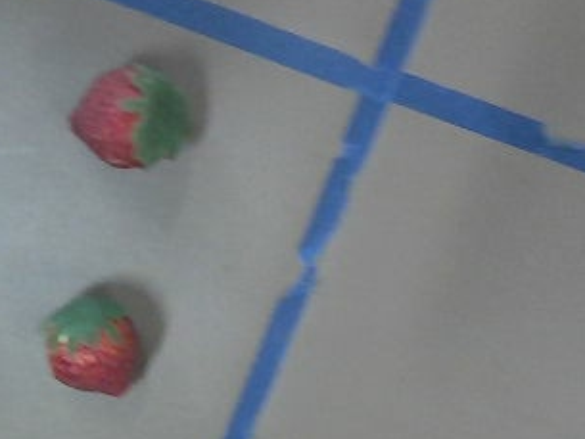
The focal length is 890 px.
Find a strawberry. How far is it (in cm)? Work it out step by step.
Pixel: (129, 119)
Opposite edges: (95, 80), (171, 156)
Apparent size = √((171 - 95)² + (156 - 80)²) = 107 px
True size ≈ 3.1 cm
Depth = focal length × true size / apparent size = 890 × 3.1 / 107 = 25.8 cm
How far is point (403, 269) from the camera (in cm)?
29.9
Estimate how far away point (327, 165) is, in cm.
28.8
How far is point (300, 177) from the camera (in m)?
0.290
